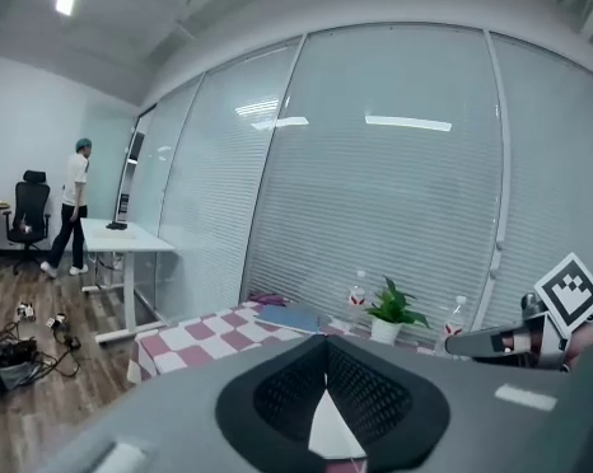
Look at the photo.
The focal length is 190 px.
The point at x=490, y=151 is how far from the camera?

49.6 cm

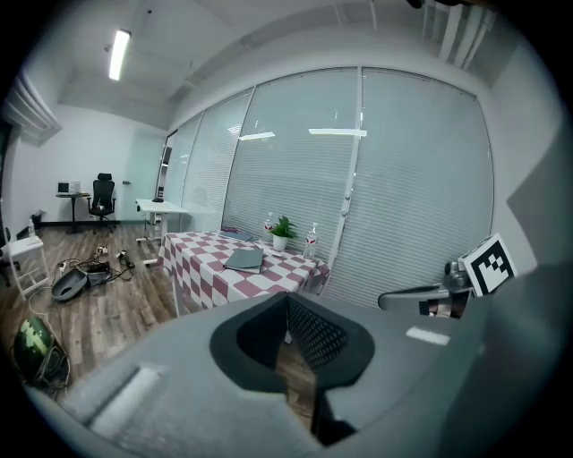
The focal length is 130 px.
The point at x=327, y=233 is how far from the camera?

86.4 cm

